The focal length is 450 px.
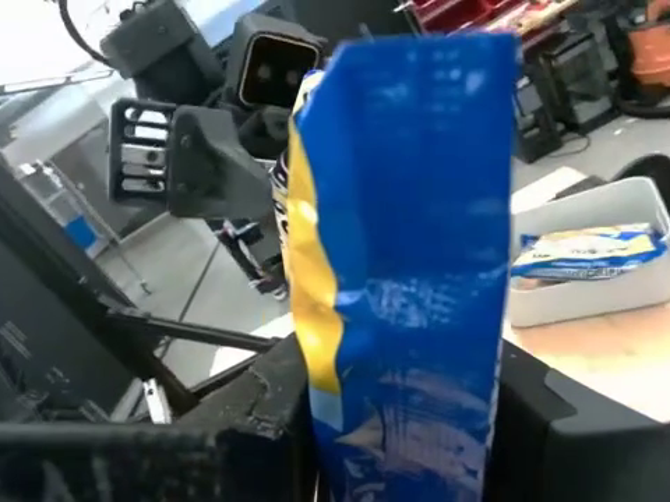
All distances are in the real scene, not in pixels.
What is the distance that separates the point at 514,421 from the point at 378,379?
0.02 meters

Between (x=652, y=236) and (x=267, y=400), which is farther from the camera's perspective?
(x=652, y=236)

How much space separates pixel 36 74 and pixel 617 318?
5064 mm

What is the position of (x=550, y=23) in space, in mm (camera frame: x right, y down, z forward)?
(1232, -1304, 2569)

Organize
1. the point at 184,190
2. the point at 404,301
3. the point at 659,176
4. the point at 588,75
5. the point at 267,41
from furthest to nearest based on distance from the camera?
the point at 588,75, the point at 659,176, the point at 267,41, the point at 184,190, the point at 404,301

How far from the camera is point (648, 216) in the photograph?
1.621 feet

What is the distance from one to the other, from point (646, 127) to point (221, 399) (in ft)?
9.43

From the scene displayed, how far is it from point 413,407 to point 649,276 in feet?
1.55

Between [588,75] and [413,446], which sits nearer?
[413,446]

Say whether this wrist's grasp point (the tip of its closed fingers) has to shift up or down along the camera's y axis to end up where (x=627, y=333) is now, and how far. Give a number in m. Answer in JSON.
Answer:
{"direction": "down", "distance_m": 0.064}

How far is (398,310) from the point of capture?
6.1cm

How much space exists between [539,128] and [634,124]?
471 mm

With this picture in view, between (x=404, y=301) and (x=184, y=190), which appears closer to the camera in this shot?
(x=404, y=301)

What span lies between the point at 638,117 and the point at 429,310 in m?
3.00

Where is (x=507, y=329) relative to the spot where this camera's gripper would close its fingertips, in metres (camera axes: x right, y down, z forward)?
(0.197, 0.076, 0.433)

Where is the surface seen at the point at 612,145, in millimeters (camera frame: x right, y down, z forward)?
(1467, -558, 2381)

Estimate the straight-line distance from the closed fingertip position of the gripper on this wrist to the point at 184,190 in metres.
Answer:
0.16

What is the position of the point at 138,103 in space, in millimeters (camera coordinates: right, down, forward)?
(-101, -76, 232)

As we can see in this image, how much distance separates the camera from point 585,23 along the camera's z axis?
259.2 centimetres

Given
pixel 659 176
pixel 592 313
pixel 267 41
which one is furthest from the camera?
pixel 659 176

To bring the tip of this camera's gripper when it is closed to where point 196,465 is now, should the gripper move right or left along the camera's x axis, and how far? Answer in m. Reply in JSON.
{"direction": "left", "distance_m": 0.021}

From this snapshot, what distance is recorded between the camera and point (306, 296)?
6.5 cm

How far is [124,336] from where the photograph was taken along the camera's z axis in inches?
26.46

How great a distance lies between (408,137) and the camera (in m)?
0.05

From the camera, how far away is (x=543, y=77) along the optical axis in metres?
2.53

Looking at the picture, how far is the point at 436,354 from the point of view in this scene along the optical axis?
6.2 centimetres

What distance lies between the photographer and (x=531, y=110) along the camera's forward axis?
2.59m
